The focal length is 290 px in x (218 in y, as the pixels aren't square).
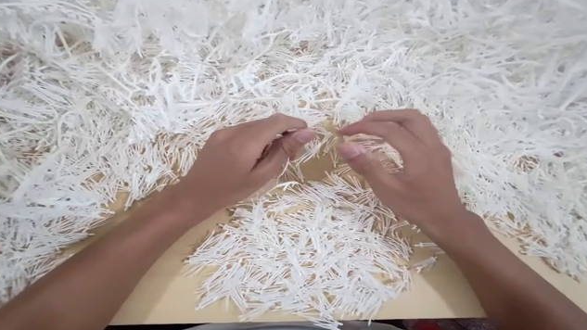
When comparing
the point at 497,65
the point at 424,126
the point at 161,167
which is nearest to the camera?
the point at 424,126

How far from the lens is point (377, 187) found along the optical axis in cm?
23.4

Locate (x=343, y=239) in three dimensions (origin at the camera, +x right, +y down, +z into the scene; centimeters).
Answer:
(4.6, 9.4, 28.4)

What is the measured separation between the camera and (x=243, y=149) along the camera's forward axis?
0.207 m

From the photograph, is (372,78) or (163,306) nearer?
(163,306)

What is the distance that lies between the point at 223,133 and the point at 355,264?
203mm

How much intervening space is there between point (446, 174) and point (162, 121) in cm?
23.6

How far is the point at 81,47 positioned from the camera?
10.35 inches

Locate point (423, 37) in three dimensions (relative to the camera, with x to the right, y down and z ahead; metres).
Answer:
(0.138, -0.181, 0.331)

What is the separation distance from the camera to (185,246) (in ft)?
0.875

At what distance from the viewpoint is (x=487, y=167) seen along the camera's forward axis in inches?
13.26

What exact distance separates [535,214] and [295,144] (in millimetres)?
281

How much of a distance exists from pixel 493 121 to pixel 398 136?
0.570 feet

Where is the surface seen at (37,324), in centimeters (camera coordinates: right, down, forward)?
(-17.2, 14.2, 18.1)

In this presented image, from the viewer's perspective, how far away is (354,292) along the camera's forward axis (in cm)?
27.3

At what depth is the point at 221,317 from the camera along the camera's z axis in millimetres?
253

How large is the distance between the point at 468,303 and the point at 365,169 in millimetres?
225

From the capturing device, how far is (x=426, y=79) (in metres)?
0.324

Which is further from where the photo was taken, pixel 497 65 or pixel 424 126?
pixel 497 65

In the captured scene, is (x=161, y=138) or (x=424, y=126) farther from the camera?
(x=161, y=138)

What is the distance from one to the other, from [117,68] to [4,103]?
0.340 ft

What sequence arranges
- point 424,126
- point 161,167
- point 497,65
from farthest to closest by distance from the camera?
point 497,65
point 161,167
point 424,126

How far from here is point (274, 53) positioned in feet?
1.035
